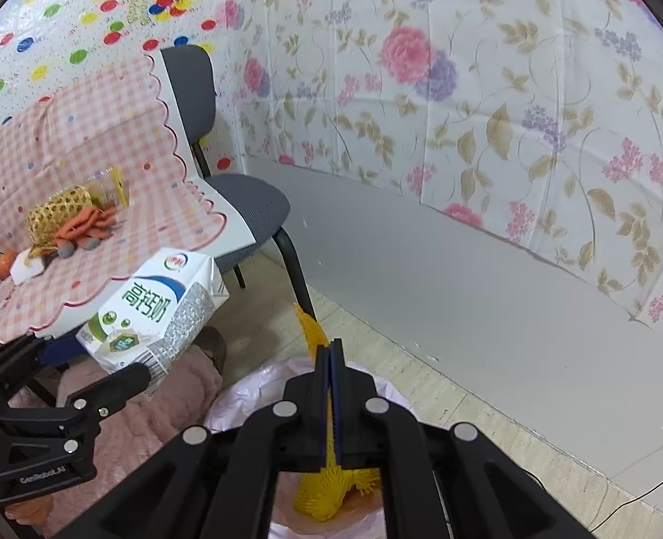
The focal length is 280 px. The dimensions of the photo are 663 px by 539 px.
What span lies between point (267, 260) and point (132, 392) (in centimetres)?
100.9

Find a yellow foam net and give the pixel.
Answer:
[310,328]

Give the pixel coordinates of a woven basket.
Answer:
(56,213)

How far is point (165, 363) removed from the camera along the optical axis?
0.455ft

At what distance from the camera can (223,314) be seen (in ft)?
2.83

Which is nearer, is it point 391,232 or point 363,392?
point 363,392

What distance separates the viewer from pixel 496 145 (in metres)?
0.34

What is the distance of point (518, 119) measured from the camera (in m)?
0.30

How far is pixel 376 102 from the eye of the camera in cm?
45.7

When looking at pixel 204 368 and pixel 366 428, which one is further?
pixel 204 368

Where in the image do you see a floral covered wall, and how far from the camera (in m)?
[463,112], 0.354 m

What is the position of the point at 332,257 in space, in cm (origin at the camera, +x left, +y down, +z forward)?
(-0.3, -3.4, 79.1)

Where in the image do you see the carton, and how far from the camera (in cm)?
[155,314], 15.5 cm

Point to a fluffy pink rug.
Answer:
(151, 415)

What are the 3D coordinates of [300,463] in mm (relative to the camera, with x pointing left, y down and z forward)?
(8, 52, 63)

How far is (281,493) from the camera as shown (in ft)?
1.19

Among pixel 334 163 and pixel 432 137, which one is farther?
pixel 334 163

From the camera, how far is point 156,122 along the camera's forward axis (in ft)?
1.51

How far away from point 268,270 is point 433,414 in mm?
750

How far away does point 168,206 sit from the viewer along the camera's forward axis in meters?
0.43

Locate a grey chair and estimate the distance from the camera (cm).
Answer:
[252, 204], 36.5 cm

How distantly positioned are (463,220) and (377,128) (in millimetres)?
235

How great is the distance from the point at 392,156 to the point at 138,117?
0.54 metres
